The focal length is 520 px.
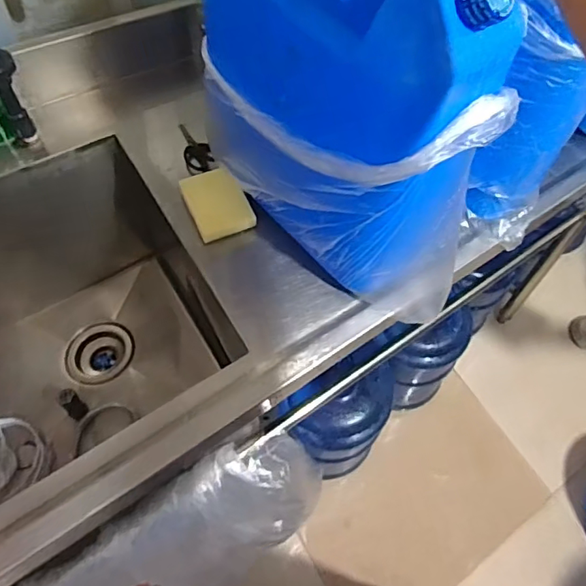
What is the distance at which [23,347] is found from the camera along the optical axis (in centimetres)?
109.7

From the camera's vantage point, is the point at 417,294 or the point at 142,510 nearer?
the point at 417,294

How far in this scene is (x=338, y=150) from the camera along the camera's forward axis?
470 mm

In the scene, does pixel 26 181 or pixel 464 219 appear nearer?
pixel 464 219

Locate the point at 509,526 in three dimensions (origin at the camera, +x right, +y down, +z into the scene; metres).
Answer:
(0.592, 0.611, 1.461)

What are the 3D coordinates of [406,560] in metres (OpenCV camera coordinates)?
(0.310, 0.685, 1.474)

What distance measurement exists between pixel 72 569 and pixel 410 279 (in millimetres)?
633

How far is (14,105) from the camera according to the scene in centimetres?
74.8

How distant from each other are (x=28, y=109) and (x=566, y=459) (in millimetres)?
1510

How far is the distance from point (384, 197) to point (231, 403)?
0.306m

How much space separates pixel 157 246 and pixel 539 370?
121.4 cm

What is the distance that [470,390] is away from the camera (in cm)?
158.4

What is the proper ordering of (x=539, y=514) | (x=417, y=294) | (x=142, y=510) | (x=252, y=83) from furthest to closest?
(x=539, y=514) > (x=142, y=510) > (x=417, y=294) > (x=252, y=83)

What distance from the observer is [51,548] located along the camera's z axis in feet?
1.918

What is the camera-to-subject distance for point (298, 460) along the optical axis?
0.989 metres

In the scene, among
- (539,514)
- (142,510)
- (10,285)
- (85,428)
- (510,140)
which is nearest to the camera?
(510,140)

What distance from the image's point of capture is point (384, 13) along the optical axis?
1.227 ft

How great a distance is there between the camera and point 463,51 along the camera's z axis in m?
0.367

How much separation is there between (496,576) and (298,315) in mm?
1099

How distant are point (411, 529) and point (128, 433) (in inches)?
44.51

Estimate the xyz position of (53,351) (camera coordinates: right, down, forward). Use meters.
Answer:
(-0.461, 0.101, 1.100)

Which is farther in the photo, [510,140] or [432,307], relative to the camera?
[432,307]

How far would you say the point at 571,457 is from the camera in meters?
1.433
